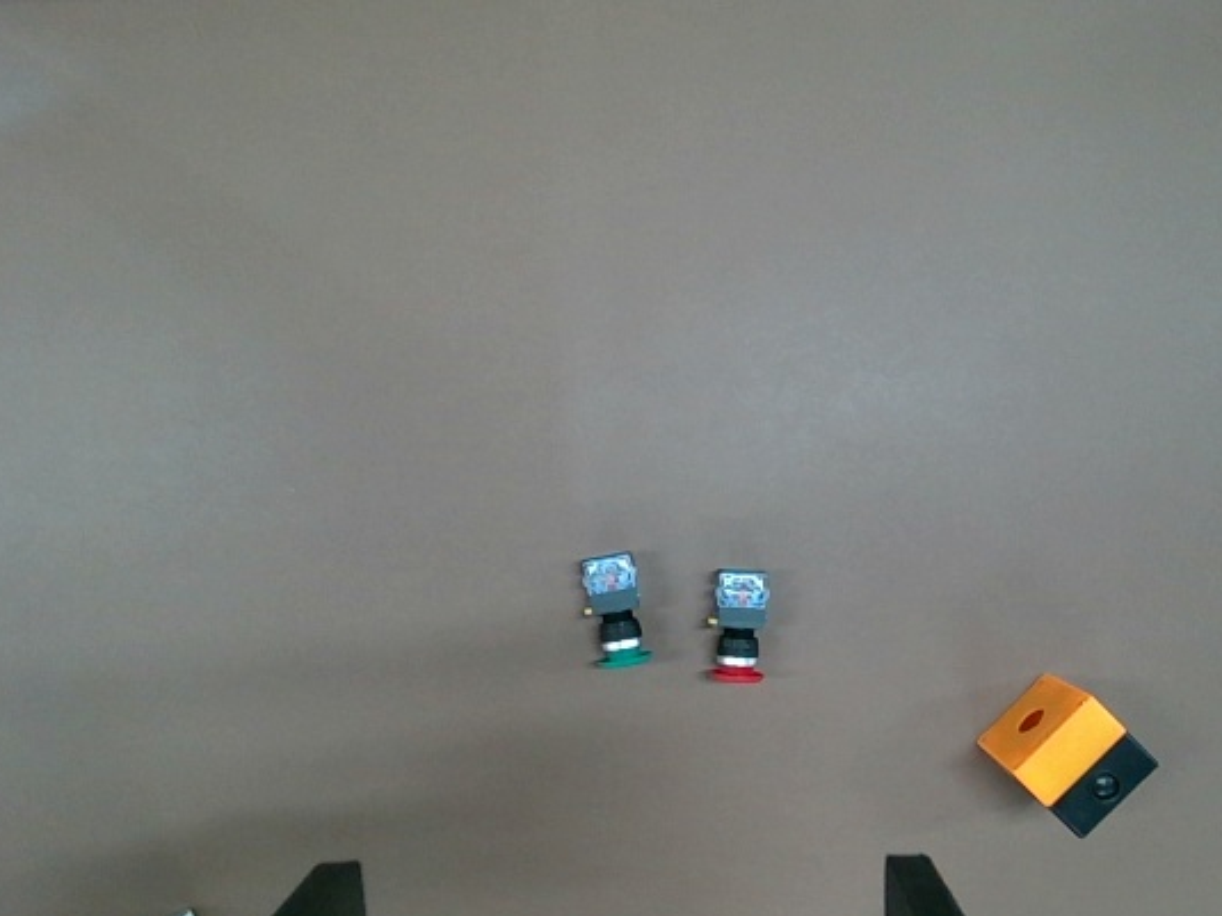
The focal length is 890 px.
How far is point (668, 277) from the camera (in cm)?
61.6
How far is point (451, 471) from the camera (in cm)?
62.7
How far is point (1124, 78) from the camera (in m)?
0.605
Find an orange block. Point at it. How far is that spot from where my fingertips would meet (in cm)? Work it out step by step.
Where the fingertips would meet: pixel (625, 873), depth ≈ 16.4 cm
Orange block: pixel (1056, 729), depth ≈ 57.0 cm
Forward = object depth − fingertip depth = 57.0 − 16.4 = 40.6 cm
Right of the fingertips ≈ 25.2 cm
Down from the fingertips ≈ 5.5 cm
Distance = √(forward² + right² + down²) = √(40.6² + 25.2² + 5.5²) = 48.1 cm
